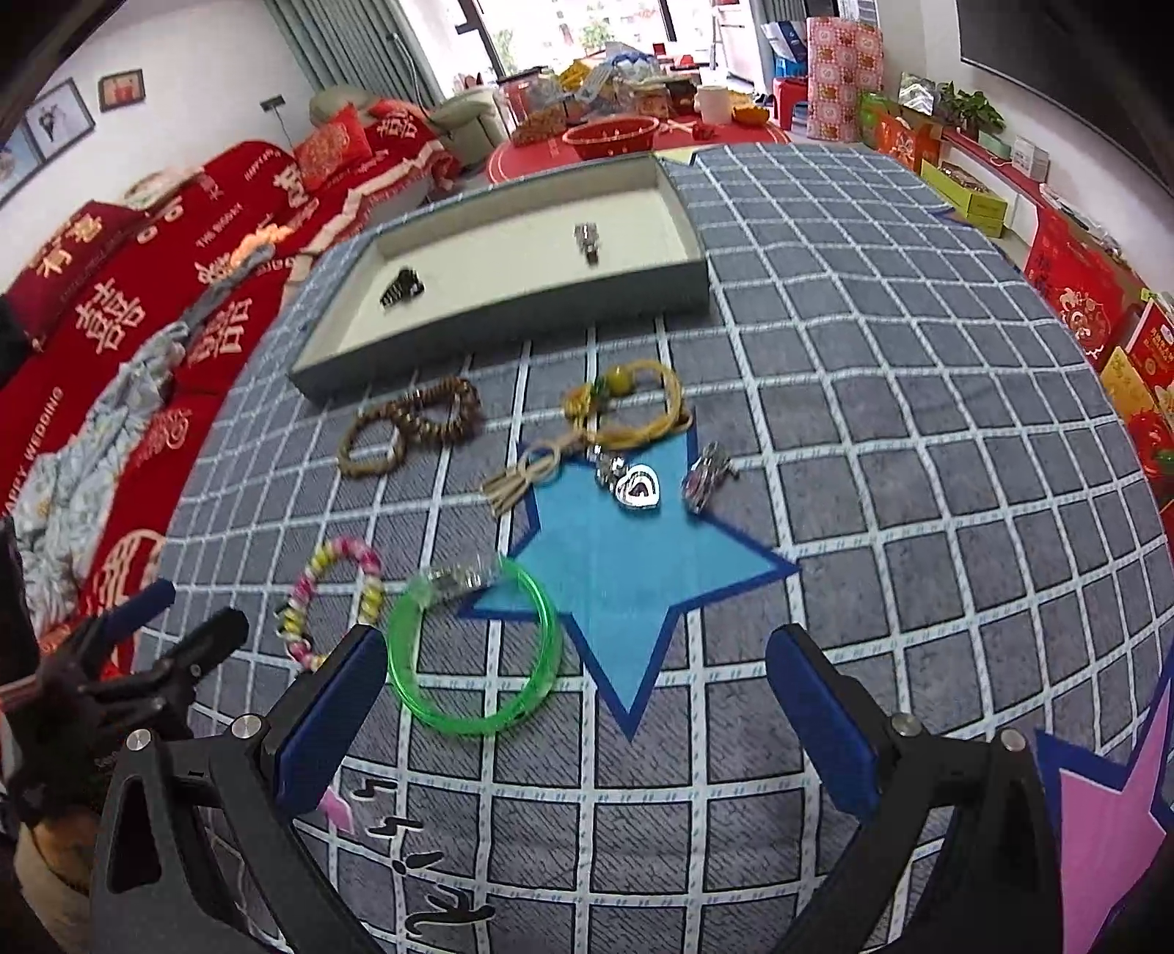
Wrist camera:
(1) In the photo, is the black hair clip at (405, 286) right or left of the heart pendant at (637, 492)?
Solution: left
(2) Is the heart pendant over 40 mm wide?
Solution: no
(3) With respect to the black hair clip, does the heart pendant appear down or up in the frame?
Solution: down
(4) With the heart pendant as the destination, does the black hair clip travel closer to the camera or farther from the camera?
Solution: closer
